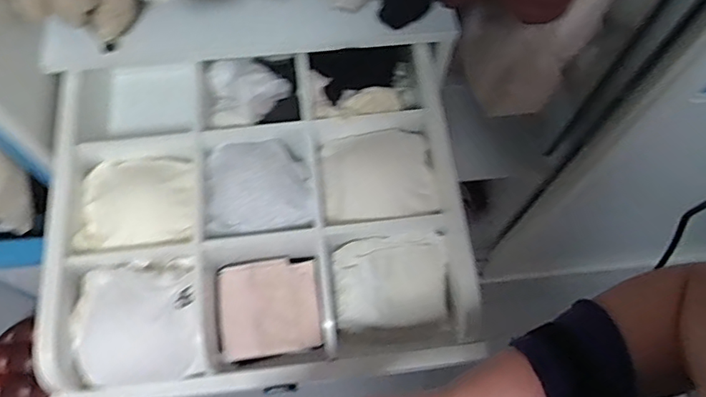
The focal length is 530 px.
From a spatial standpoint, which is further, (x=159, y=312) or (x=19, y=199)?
(x=19, y=199)

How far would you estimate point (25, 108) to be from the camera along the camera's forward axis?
24.62 inches

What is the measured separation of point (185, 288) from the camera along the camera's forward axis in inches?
22.50

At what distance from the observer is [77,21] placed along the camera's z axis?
58.5 centimetres

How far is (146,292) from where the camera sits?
21.72 inches

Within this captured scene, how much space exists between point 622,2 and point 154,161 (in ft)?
2.125

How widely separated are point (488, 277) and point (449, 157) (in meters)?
1.029

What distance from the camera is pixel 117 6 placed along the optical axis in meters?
0.580

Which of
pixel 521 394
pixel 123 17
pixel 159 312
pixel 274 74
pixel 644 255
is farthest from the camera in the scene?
pixel 644 255

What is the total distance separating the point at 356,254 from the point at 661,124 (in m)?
0.678

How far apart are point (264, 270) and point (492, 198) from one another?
95.5 centimetres

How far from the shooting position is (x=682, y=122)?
36.46 inches

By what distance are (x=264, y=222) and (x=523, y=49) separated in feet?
1.435

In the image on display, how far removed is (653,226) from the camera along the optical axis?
1277 millimetres

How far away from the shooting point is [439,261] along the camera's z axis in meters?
0.612

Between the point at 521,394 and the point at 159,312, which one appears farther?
the point at 159,312

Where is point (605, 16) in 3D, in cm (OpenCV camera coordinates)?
(35.7, -25.8, 75.3)

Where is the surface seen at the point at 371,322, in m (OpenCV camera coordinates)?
(0.020, 0.134, 0.579)

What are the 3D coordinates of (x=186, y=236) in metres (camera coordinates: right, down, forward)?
(-0.189, 0.043, 0.603)

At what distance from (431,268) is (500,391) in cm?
23.0

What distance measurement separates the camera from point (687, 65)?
0.785m

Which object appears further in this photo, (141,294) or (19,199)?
(19,199)

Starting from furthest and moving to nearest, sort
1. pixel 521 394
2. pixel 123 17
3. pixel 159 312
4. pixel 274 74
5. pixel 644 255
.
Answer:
pixel 644 255
pixel 274 74
pixel 123 17
pixel 159 312
pixel 521 394
